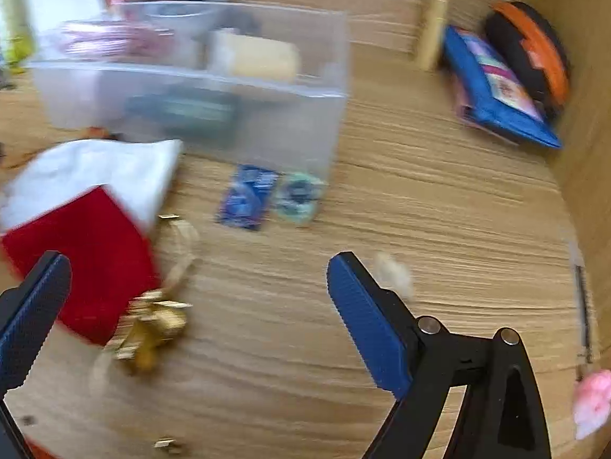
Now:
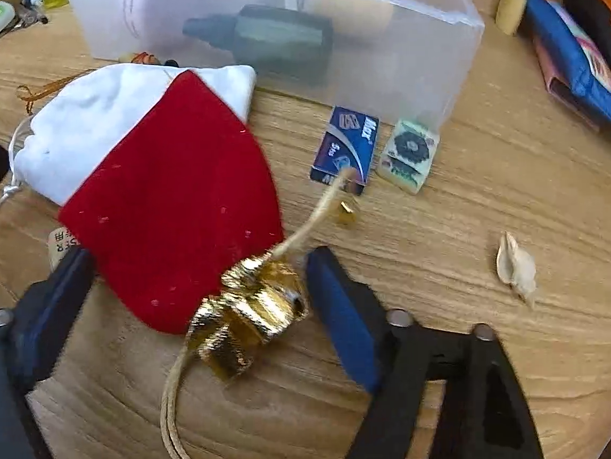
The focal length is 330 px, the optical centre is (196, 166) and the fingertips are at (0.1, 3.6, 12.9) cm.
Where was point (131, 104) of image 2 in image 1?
[82, 178]
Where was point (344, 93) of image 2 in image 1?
[249, 152]
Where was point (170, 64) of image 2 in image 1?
[114, 137]
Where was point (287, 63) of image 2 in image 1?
[204, 131]
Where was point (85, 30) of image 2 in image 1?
[47, 106]
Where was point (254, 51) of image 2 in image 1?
[180, 123]
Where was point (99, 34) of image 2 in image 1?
[59, 109]
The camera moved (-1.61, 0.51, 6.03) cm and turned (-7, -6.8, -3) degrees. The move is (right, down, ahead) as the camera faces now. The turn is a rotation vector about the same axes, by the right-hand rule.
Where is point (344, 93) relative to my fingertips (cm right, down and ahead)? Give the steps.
In image 1: (249, 152)
Lens distortion: too large to triangulate
Depth: about 16.0 cm
Right of the camera: about 7.9 cm
Down from the camera: about -3.9 cm
Offset = (right, down, depth) - fingertips = (7.9, -3.9, 16.0) - (0.1, 3.6, 12.9) = (7.8, -7.5, 3.1) cm
Between the fingers? no
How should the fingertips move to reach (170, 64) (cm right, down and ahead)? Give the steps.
In image 1: (114, 137)
Lens distortion: small
Without the rotation = (114, 137) rotated by (7, 6.8, 3) degrees = (156, 94)
Disparity in y = 94 - 64 = 30 px
Pixels from centre = 94 - 166 = -72 px
Depth = (focal length * move down - pixels from centre * move ahead) / disparity = (330 * 0.51 - (-72) * 6.03) / 30 = (168.3 - (-434.16)) / 30 = 602.46 / 30 = 20.1 cm
Right of the camera: about -1.7 cm
Down from the camera: about -6.5 cm
Offset = (right, down, depth) - fingertips = (-1.7, -6.5, 20.1) - (0.1, 3.6, 12.9) = (-1.8, -10.1, 7.2) cm
Between the fingers? no
